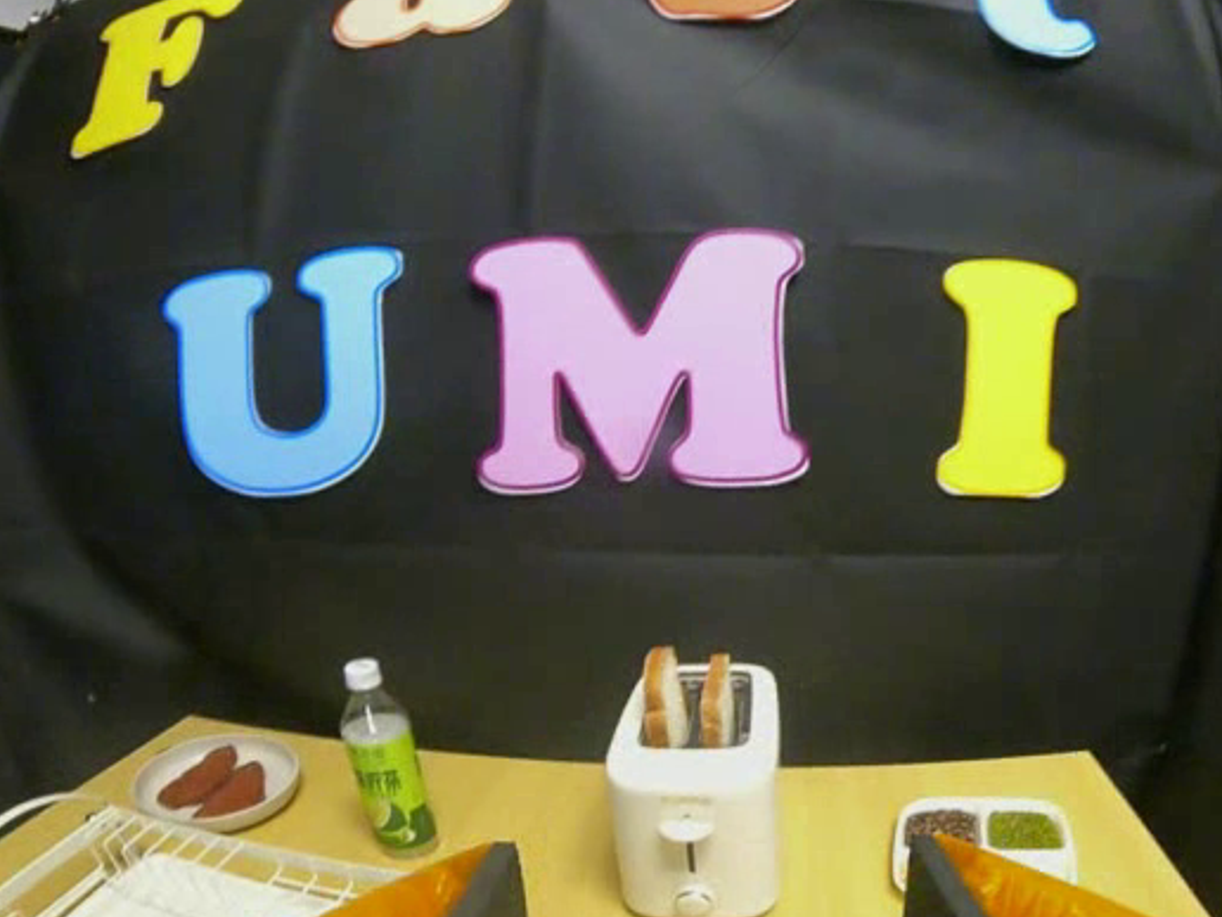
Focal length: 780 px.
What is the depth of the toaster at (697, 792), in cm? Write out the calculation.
Actual size ≈ 11.2 cm
Opposite edges: (609, 792), (773, 792)
Apparent size = 773 - 609 = 164 px
Distance = focal length * actual size / apparent size = 780 * 11.2 / 164 = 53.3 cm
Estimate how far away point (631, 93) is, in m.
0.715
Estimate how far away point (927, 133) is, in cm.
74.0
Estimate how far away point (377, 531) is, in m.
0.816
